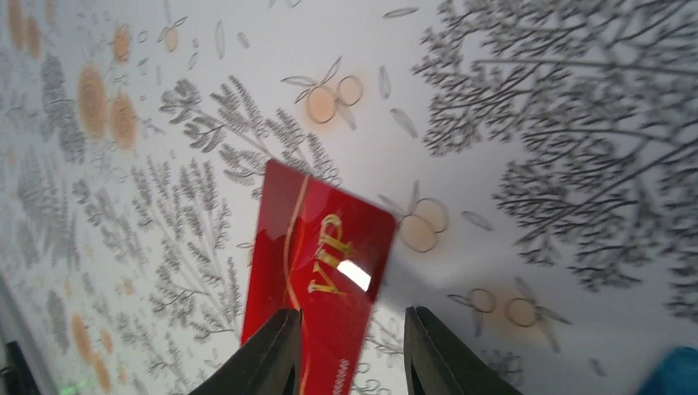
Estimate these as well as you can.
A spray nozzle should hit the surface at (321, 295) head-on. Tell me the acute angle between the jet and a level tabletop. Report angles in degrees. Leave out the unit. 90
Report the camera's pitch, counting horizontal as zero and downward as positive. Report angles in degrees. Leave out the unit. 53
